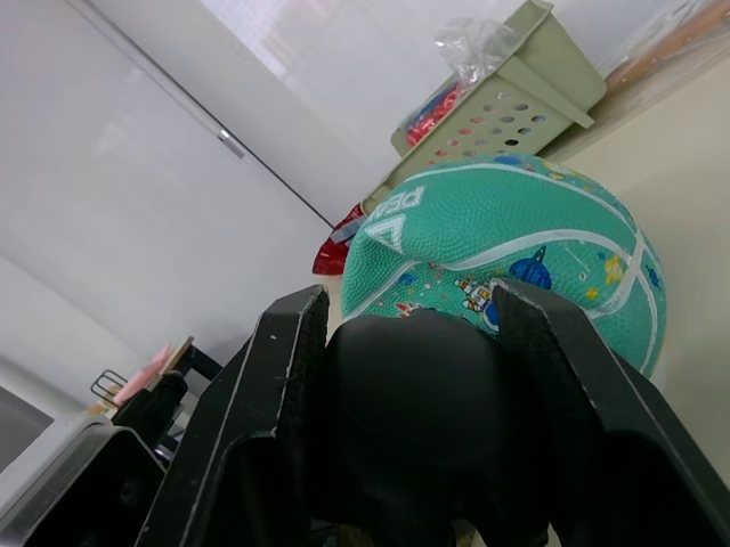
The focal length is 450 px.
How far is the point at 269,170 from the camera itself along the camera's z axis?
1.086 m

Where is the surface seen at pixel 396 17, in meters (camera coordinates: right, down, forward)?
(0.052, -0.423, 0.737)

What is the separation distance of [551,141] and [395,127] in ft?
1.346

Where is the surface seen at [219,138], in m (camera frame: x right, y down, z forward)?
(-0.357, -0.323, 1.083)

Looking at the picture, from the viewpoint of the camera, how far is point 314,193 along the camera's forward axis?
1054 millimetres

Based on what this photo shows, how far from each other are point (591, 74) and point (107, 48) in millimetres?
1055

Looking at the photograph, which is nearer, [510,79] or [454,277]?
[454,277]

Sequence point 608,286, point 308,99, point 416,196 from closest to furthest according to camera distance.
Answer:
point 608,286
point 416,196
point 308,99

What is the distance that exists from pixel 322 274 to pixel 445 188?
60.1 cm

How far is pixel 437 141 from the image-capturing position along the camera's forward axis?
0.505 m

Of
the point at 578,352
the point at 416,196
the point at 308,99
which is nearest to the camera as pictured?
the point at 578,352

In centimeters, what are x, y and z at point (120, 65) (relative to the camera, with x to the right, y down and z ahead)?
(-57.7, -48.3, 103.3)

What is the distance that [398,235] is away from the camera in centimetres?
22.8

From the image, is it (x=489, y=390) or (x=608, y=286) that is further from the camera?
(x=608, y=286)

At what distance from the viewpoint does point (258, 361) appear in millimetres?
64

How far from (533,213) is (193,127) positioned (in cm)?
107.4

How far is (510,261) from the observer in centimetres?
19.2

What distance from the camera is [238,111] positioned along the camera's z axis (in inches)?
39.32

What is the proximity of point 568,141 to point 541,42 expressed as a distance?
110mm

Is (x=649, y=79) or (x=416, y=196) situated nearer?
(x=416, y=196)

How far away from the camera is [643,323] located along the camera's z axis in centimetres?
18.2

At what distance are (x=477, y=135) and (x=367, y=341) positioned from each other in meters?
0.462

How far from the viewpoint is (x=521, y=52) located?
0.432 metres
